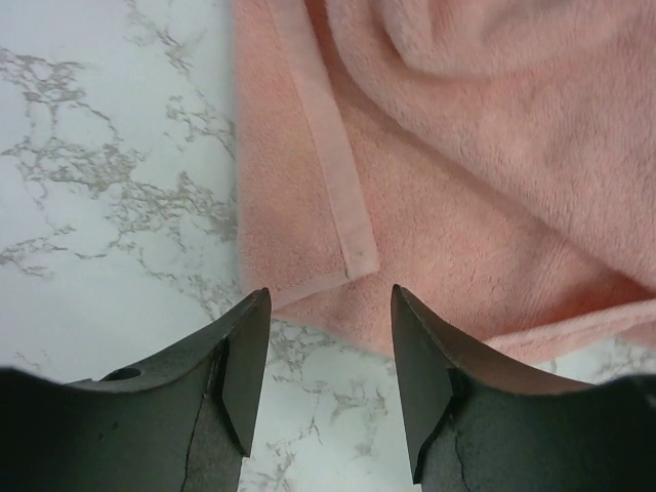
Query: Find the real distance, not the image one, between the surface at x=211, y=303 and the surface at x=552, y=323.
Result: 6.5 in
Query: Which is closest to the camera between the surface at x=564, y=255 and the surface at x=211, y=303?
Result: The surface at x=564, y=255
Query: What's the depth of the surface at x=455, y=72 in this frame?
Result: 6.0 in
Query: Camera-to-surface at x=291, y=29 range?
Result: 7.1 in
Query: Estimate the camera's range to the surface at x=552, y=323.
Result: 7.1 in
